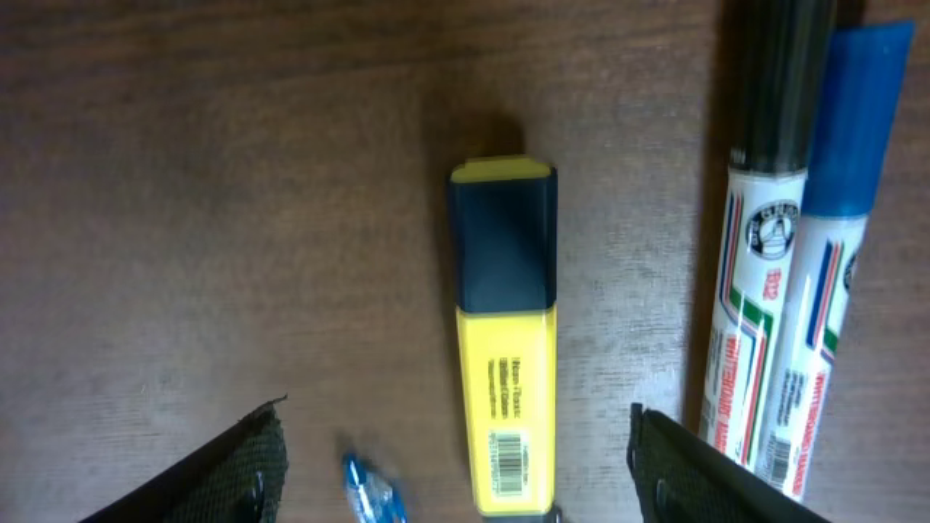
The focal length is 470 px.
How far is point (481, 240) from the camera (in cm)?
10.6
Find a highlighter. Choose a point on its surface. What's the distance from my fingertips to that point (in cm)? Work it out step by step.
Where the fingertips would meet: pixel (459, 432), depth ≈ 9.5 cm
Highlighter: pixel (504, 349), depth ≈ 11.9 cm
Ahead = object depth − fingertip depth = 11.9 − 9.5 = 2.4 cm
Right of the fingertips ≈ 1.1 cm
Down from the fingertips ≈ -1.2 cm
Distance = √(ahead² + right² + down²) = √(2.4² + 1.1² + (-1.2)²) = 2.9 cm
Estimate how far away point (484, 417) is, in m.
0.130
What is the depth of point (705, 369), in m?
0.141
